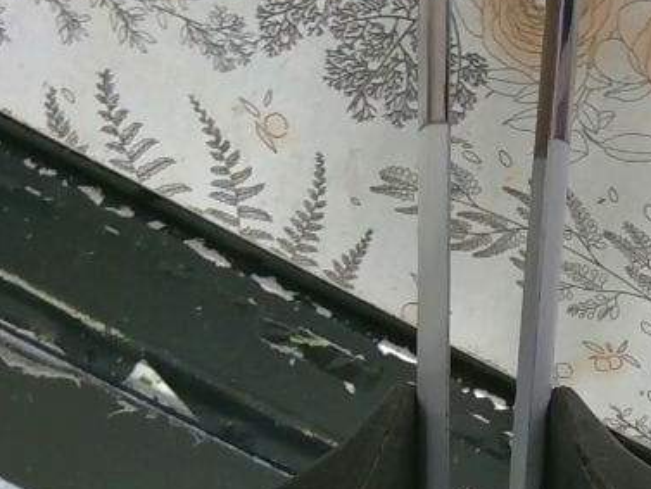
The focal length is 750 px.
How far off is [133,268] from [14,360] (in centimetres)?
5.7

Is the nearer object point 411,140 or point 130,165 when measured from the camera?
point 411,140

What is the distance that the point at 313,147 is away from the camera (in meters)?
0.241

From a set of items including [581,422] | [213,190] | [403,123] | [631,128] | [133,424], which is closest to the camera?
[581,422]

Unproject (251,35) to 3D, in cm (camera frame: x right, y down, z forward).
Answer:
(-2.0, -6.2, 23.9)

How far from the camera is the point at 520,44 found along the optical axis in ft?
0.707

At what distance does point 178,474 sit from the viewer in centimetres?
27.8

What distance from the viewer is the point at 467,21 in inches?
8.62

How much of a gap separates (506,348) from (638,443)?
0.055m

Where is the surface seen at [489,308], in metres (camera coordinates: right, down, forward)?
(0.053, 0.020, 0.235)

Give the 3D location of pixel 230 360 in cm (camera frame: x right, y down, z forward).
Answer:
(-3.1, 4.0, 26.6)

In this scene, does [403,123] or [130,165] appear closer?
[403,123]

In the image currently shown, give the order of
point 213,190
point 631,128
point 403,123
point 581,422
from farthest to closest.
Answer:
1. point 213,190
2. point 403,123
3. point 631,128
4. point 581,422

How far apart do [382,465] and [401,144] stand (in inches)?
5.83

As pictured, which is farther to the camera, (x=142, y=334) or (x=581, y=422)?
(x=142, y=334)

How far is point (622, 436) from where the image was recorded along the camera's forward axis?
0.230 meters

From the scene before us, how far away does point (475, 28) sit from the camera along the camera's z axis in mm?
219

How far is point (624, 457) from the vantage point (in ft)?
0.311

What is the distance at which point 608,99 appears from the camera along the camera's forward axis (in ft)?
0.692

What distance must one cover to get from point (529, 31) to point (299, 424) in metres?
0.150

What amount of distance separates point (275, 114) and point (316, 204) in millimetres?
30

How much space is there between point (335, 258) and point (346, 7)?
76mm

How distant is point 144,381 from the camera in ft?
0.906
